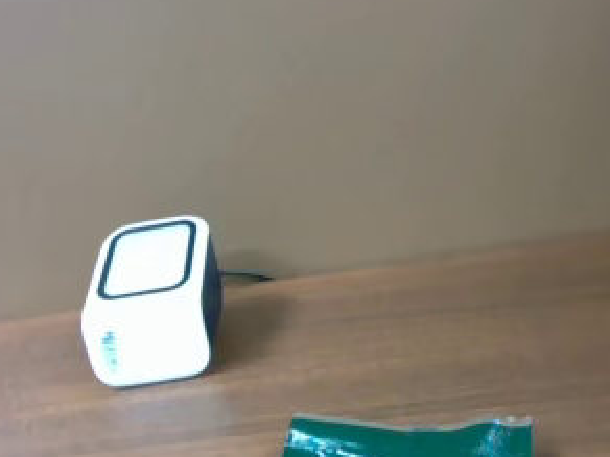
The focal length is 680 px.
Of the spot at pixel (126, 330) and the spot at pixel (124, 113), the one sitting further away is the spot at pixel (124, 113).
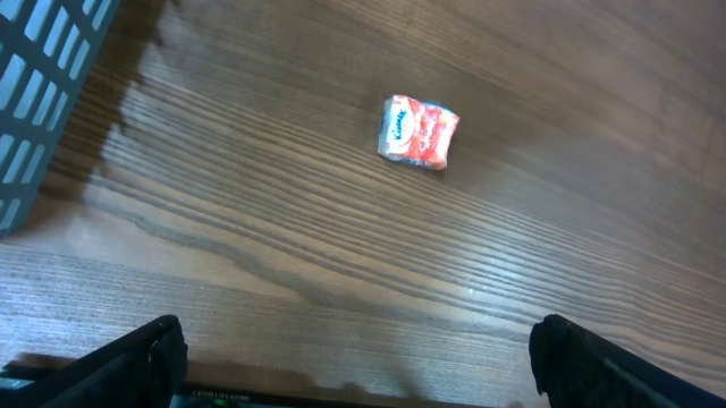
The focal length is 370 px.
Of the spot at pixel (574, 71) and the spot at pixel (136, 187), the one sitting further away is the spot at pixel (574, 71).
